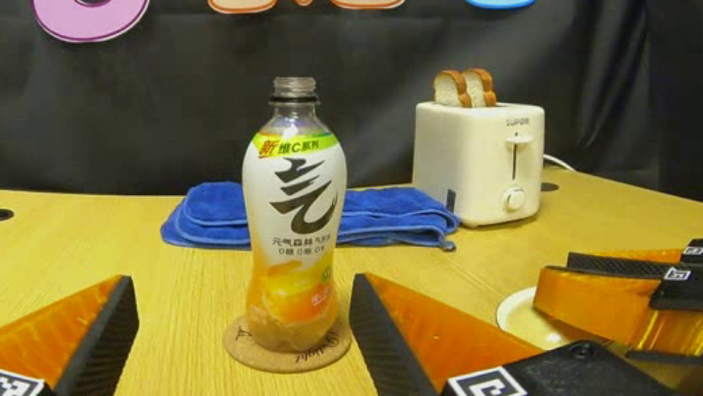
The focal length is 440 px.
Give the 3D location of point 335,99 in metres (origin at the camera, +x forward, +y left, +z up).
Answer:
(0.739, 0.026, 0.193)

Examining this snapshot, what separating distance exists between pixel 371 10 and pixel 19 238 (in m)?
0.690

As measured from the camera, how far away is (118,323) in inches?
4.83

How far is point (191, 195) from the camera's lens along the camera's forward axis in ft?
1.857

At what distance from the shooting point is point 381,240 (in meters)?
0.495

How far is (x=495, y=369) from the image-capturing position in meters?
0.094

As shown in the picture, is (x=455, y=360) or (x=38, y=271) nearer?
(x=455, y=360)

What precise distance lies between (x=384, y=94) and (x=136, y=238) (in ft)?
1.655

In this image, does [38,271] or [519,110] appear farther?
[519,110]

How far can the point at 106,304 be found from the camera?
0.399 feet

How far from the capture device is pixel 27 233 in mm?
432

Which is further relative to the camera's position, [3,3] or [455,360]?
[3,3]

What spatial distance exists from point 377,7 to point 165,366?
2.291 ft

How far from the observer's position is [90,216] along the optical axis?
529mm

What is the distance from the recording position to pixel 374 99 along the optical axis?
0.759 metres

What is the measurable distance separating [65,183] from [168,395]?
61.1 cm

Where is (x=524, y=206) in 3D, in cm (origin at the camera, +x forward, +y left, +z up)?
(54.0, -22.7, -2.5)
